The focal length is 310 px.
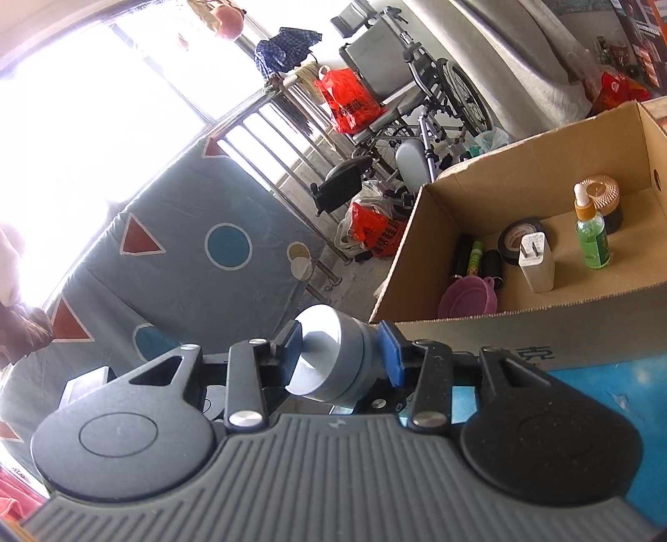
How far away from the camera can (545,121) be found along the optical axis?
105.1 centimetres

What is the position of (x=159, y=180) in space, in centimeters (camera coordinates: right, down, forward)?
(-79.2, -32.3, 120.2)

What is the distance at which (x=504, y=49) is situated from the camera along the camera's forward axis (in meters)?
0.87

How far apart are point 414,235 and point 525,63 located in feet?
3.49

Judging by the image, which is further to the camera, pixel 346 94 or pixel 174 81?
pixel 174 81

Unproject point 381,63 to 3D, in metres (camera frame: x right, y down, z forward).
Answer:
(0.251, -1.081, 1.527)

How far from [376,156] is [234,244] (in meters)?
0.88

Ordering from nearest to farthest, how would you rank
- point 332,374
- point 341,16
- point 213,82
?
point 332,374 < point 341,16 < point 213,82

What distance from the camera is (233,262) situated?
134.9 centimetres

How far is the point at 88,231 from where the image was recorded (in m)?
1.12

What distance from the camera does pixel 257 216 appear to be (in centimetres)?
147.1

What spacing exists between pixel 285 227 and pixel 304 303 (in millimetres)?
402

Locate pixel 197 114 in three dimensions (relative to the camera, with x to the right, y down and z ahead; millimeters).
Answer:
(-840, -835, 1610)

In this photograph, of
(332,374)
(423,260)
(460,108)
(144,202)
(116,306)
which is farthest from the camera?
(460,108)

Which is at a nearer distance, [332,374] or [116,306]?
[332,374]

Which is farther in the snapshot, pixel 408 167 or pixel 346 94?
pixel 346 94

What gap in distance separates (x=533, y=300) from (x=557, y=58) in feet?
4.30

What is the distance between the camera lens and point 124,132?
131.1 centimetres

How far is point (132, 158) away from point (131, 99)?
40.8cm

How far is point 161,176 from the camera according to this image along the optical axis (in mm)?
1208

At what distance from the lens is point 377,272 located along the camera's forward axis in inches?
59.74

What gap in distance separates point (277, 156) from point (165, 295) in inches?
38.74

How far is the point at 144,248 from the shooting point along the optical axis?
1105 mm
